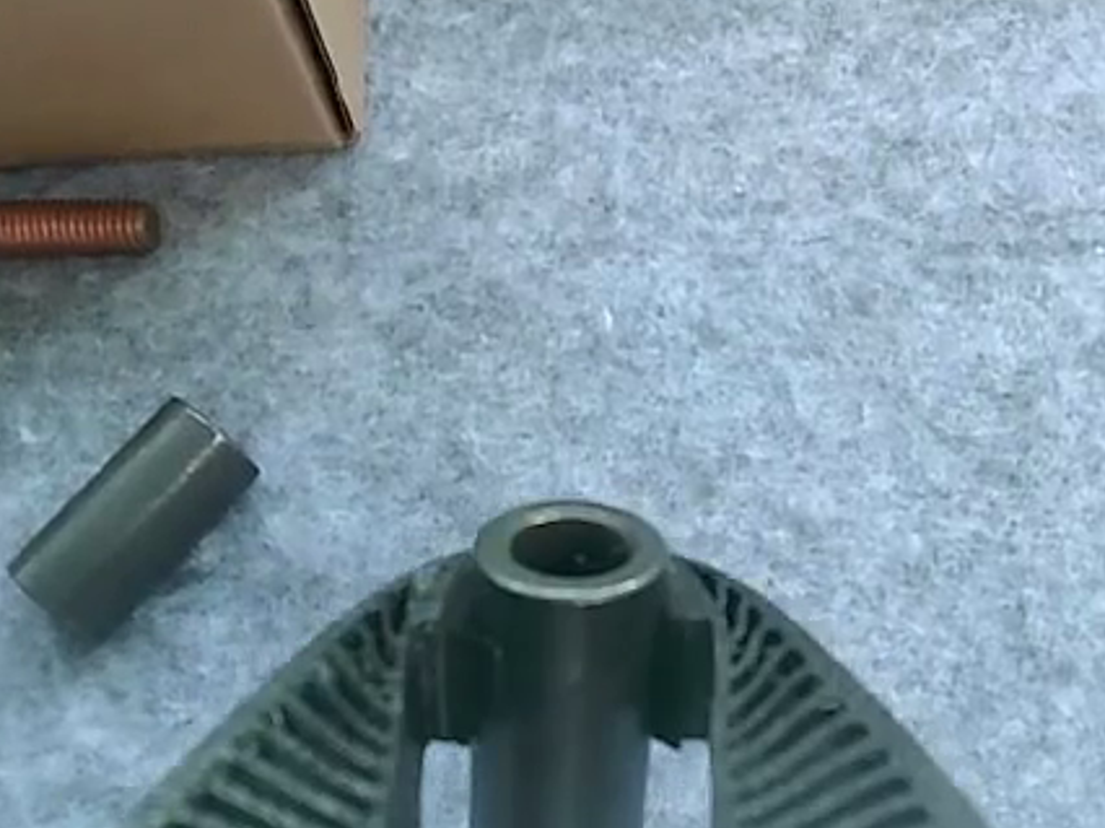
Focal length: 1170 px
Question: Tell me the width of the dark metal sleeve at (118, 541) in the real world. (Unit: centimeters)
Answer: 1.8 centimeters

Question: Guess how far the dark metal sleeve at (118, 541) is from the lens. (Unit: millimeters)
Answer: 175 millimeters

